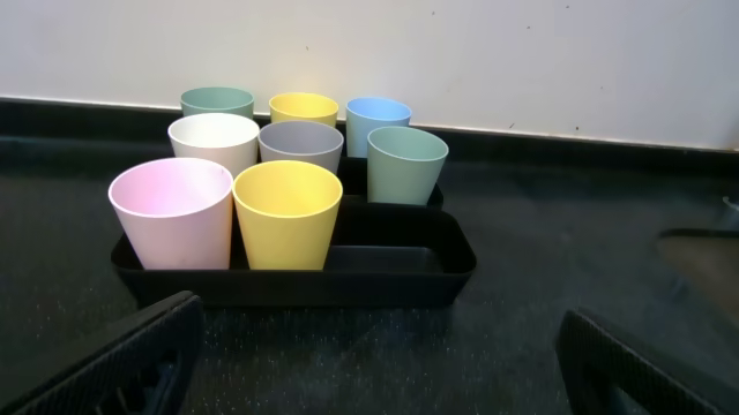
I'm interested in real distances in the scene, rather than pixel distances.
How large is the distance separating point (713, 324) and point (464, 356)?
236 mm

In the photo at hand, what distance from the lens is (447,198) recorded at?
0.439 metres

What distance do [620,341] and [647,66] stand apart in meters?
0.571

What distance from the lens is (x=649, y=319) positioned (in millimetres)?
313

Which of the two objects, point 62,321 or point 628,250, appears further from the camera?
point 628,250

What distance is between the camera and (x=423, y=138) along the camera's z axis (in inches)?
14.51

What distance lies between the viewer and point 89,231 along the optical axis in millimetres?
328

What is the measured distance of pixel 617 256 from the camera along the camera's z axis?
1.264ft

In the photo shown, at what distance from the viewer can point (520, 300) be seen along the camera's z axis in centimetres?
31.3

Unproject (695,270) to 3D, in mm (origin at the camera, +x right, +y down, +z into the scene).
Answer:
(344, 64, 382)

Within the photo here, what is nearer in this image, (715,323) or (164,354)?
(164,354)

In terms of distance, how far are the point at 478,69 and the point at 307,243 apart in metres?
0.345

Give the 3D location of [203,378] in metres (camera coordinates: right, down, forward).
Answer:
(-0.095, 0.103, 0.225)

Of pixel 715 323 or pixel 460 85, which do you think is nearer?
pixel 715 323

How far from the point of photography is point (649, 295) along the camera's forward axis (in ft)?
1.110

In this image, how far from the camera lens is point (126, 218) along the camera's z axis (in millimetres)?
220

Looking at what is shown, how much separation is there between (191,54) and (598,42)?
493mm

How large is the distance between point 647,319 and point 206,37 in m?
0.513

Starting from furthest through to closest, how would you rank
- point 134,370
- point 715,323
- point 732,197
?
point 732,197, point 715,323, point 134,370

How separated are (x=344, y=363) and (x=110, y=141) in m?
0.420

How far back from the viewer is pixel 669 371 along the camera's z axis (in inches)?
2.42

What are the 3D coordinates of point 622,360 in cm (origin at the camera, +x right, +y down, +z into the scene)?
(4.8, 2.8, 6.8)

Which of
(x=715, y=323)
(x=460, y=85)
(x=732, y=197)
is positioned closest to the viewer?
(x=715, y=323)
